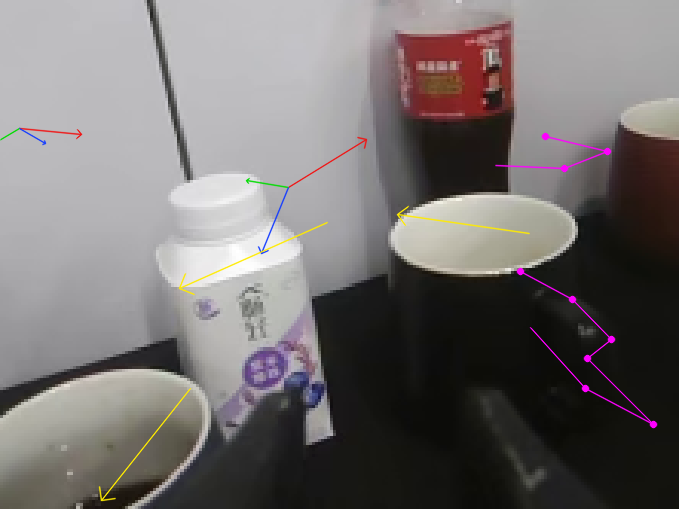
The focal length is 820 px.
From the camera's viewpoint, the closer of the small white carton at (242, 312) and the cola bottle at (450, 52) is the small white carton.
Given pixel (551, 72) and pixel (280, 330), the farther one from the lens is pixel (551, 72).
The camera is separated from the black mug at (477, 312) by 32.6 cm.
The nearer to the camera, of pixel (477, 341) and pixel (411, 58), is pixel (477, 341).
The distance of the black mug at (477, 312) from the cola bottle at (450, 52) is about 14.7 cm.
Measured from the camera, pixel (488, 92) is 41.5 cm away.
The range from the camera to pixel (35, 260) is 43.4 cm.
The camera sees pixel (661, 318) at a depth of 42.6 cm.
